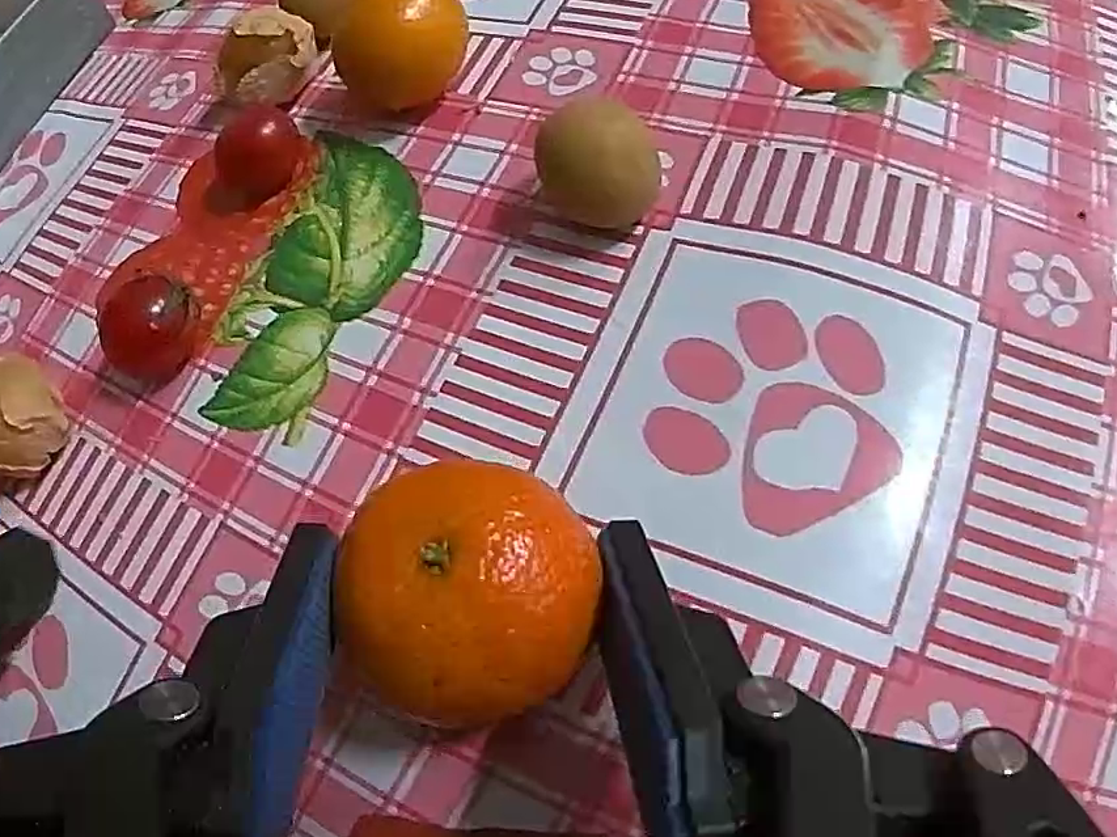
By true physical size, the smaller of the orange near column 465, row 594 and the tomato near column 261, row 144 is the tomato.
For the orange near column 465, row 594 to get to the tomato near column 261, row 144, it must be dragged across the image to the left.
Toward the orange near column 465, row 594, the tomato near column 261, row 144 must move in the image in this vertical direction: down.
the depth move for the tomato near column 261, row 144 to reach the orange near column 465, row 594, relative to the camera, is closer
